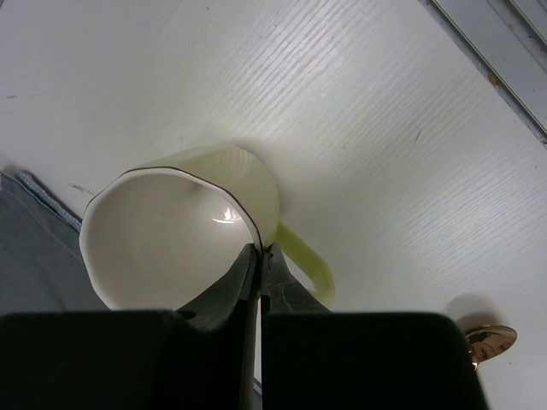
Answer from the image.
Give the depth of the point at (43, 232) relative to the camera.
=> ~286 mm
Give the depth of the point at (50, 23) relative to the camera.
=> ~237 mm
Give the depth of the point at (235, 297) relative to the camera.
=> ~87 mm
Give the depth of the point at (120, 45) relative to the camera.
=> ~234 mm
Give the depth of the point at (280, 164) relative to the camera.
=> ~241 mm
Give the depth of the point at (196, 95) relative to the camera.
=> ~236 mm
